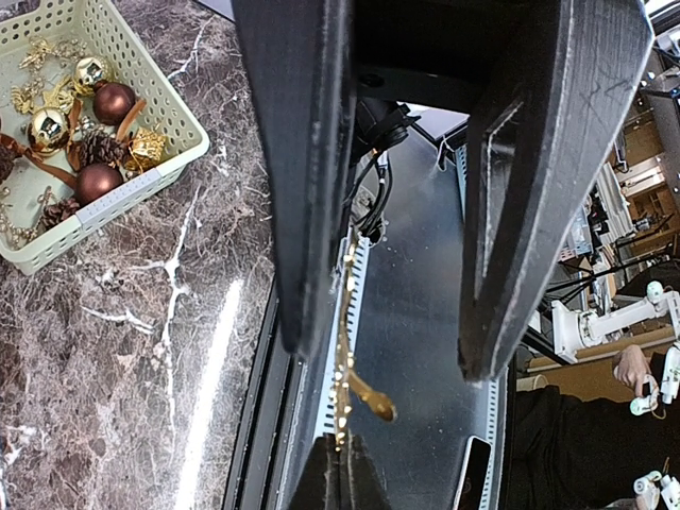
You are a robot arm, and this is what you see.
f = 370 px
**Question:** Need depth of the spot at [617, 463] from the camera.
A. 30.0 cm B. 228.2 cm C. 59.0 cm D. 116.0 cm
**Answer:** C

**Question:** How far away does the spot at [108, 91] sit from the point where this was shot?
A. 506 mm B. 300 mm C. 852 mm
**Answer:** B

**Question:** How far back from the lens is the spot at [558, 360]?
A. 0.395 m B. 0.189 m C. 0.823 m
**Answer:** C

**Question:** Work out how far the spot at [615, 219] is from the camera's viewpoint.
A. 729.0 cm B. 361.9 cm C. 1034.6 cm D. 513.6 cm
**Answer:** B

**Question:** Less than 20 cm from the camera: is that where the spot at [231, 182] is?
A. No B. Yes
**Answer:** A

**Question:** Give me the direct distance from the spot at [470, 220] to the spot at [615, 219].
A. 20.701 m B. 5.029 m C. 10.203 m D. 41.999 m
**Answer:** B

